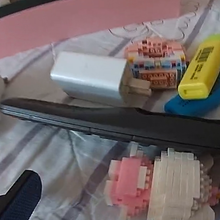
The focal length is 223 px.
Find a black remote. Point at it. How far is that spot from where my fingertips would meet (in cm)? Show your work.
Where the fingertips would meet: at (130, 165), depth ≈ 13.1 cm
Black remote: at (122, 125), depth ≈ 10.9 cm
Ahead = object depth - fingertip depth = 10.9 - 13.1 = -2.2 cm
Right of the fingertips ≈ -0.4 cm
Down from the fingertips ≈ -2.6 cm
Distance = √(ahead² + right² + down²) = √((-2.2)² + (-0.4)² + (-2.6)²) = 3.4 cm
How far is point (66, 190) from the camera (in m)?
0.115
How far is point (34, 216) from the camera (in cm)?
10.4
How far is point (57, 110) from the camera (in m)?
0.117
